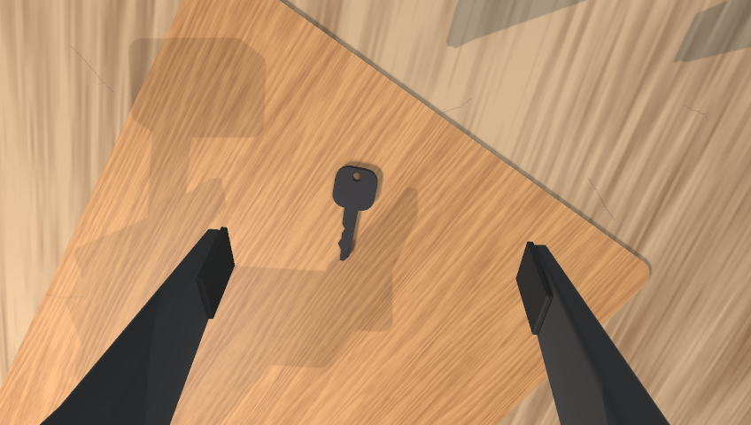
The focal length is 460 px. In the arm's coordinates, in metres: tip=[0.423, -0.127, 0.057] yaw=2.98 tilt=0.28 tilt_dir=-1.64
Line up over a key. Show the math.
Key: at (352, 200)
Going straight down, the gripper lands at: (384, 170)
Error right in the image ≈ -0.013 m
Error up in the image ≈ -0.014 m
Image right, in the arm's axes = (cos(yaw), sin(yaw)) = (cos(2.98), sin(2.98)) = (-0.987, 0.161)
Image up, in the arm's axes = (-sin(yaw), cos(yaw)) = (-0.161, -0.987)
Move = error right × image right + error up × image up = -0.013 × (-0.987, 0.161) + (-0.014) × (-0.161, -0.987) = (0.015, 0.012) m
Goal = tip + move = (0.423, -0.127) + (0.015, 0.012) = (0.438, -0.115) m
Length of the move = √(0.015² + 0.012²) = 0.019 m
Lined up before the move (within 0.02 m)? 0.019 < 0.02, so yes
